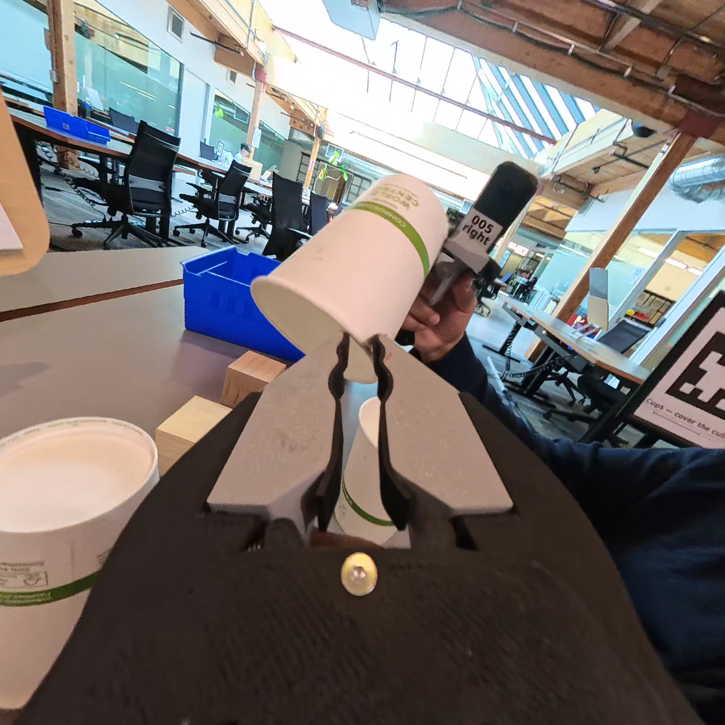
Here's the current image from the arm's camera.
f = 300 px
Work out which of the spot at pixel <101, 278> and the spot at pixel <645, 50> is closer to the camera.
spot at pixel <101, 278>
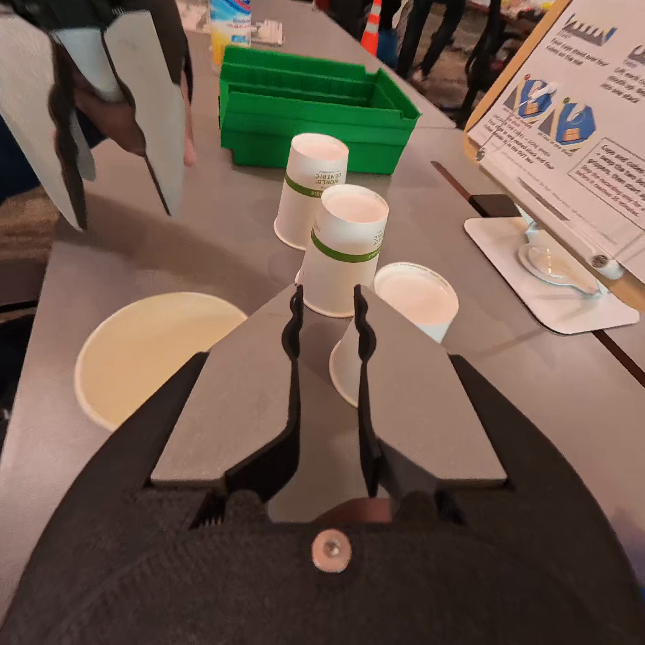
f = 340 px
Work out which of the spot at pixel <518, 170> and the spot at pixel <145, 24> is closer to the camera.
spot at pixel <145, 24>
